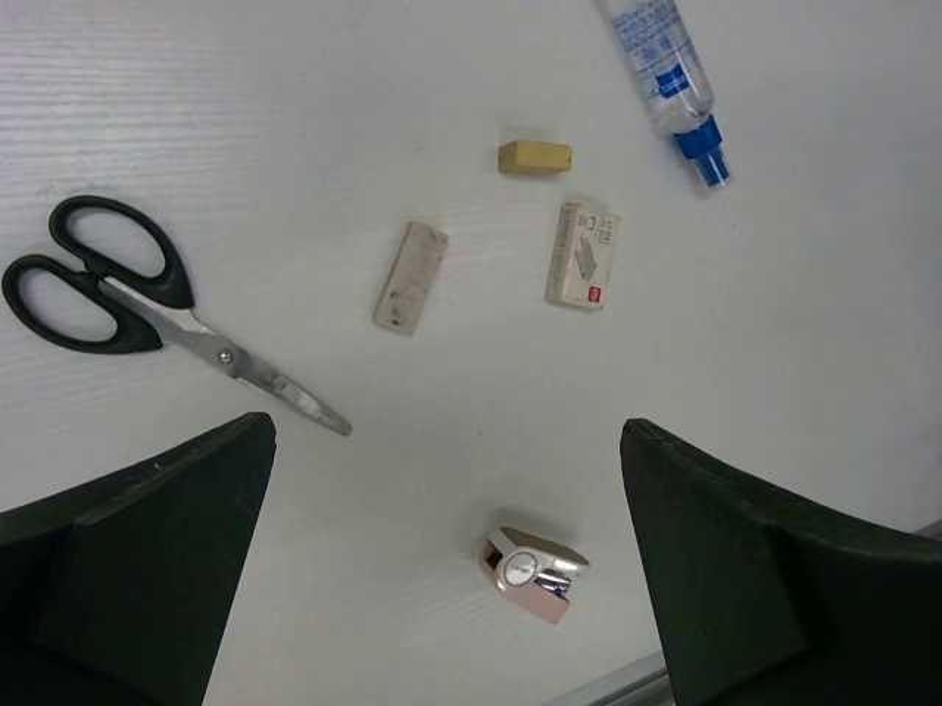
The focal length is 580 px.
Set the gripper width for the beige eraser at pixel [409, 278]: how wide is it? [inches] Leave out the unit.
0.8

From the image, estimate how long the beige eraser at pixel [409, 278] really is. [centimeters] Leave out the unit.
5.5

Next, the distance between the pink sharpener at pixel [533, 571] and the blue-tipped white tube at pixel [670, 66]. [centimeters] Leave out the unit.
28.2

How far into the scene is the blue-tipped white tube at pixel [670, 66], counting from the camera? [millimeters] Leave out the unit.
301

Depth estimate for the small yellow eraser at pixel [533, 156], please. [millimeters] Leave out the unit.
285

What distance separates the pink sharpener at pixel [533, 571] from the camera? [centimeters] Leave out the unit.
31.9

